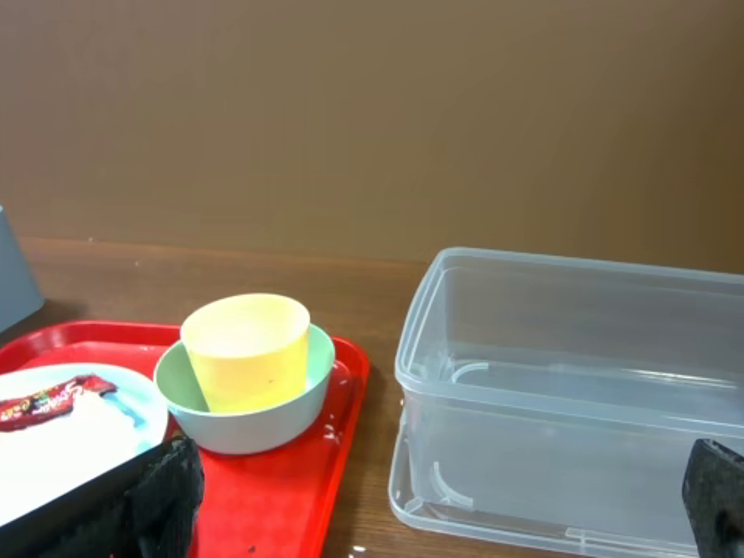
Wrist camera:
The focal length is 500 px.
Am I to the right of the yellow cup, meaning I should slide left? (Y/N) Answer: Y.
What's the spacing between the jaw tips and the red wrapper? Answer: Approximately 35.7 centimeters.
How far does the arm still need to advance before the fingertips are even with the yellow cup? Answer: Approximately 20.4 centimeters.
